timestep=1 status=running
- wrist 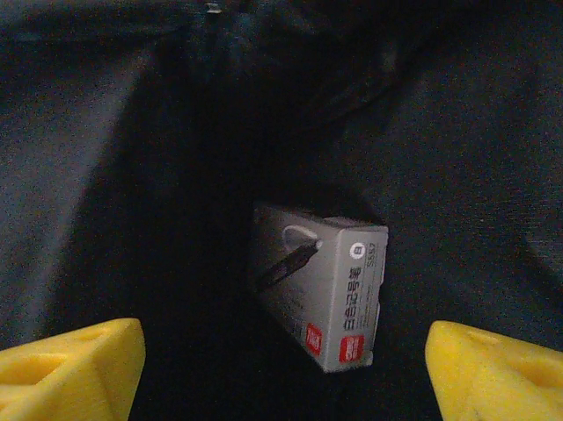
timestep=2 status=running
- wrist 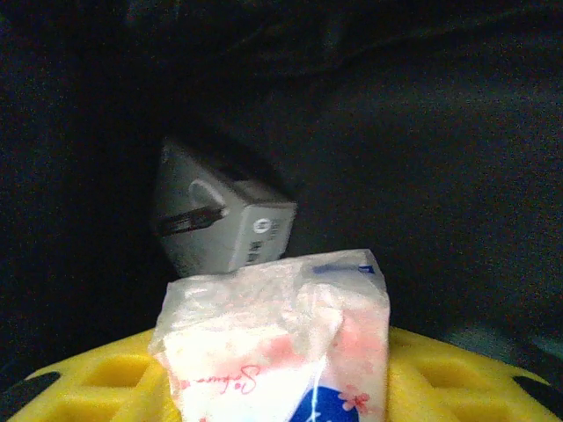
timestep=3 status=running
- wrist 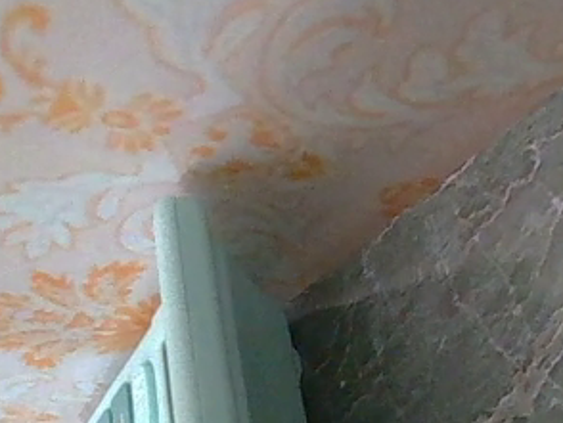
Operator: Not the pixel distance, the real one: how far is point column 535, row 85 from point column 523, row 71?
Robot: 0.003 m
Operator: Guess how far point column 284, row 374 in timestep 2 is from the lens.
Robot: 0.066 m
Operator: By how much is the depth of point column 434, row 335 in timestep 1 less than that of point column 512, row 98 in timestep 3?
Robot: 0.027 m
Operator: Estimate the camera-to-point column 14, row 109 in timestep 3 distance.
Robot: 0.108 m
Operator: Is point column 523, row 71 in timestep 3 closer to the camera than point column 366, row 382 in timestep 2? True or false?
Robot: false
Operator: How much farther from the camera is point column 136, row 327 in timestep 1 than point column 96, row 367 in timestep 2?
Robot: 0.024 m
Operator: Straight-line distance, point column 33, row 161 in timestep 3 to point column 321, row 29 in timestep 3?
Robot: 0.049 m
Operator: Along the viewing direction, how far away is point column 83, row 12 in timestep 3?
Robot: 0.095 m
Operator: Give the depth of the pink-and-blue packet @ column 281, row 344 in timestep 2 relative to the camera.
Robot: 0.065 m
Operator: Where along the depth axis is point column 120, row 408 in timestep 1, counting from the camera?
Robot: 0.082 m
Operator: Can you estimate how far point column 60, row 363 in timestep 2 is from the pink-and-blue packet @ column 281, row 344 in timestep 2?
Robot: 0.045 m
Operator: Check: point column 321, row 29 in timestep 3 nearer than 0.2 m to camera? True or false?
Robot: true
